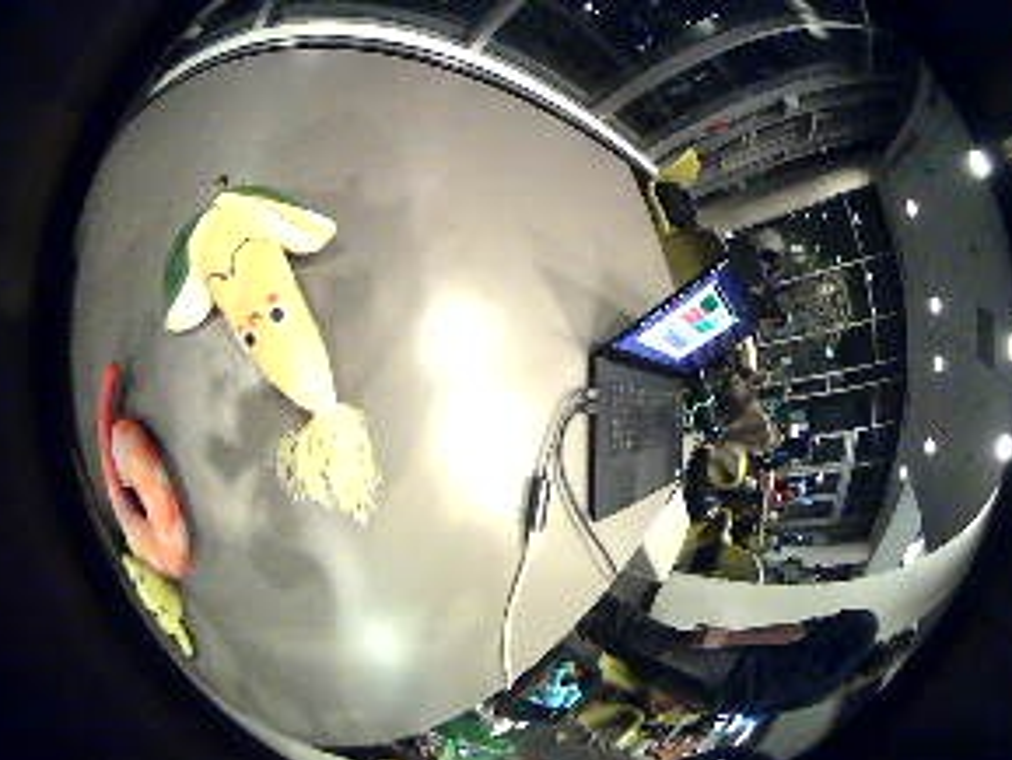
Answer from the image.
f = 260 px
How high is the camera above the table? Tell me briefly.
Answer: The lens's height over the table is 9.6in.
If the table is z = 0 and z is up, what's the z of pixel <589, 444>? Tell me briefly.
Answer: Relative to the table, the height of pixel <589, 444> is 0.0in.
